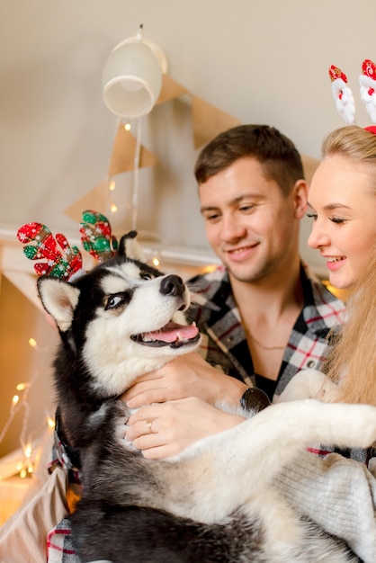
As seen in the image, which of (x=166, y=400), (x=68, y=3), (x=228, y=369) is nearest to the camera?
(x=166, y=400)

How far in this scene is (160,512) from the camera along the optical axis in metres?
1.27

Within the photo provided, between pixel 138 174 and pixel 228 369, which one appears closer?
pixel 228 369

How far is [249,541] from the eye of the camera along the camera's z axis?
1235mm

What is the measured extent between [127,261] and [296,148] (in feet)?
3.64

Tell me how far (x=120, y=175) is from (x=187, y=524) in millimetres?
1690

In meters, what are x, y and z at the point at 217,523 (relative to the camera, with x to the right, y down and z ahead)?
(0.07, 0.54, 1.26)

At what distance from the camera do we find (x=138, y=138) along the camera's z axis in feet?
8.05

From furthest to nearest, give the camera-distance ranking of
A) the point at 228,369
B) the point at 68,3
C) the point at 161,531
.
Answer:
the point at 68,3, the point at 228,369, the point at 161,531

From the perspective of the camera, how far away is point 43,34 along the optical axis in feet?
8.18

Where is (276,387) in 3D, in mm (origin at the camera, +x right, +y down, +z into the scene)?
(327, 390, 2076)

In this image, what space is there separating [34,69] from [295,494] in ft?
6.84

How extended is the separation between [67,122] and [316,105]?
44.1 inches

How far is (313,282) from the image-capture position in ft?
7.62

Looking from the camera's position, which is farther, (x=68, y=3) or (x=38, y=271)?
(x=68, y=3)

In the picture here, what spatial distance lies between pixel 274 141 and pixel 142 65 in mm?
582

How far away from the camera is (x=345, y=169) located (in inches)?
60.8

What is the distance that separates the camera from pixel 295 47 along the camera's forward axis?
8.22 ft

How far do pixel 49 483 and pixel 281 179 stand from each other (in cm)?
138

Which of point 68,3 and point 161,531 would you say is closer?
point 161,531

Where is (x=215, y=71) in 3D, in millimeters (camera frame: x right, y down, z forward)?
(124, -947, 2539)

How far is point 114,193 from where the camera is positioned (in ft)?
8.36

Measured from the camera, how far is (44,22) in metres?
2.49
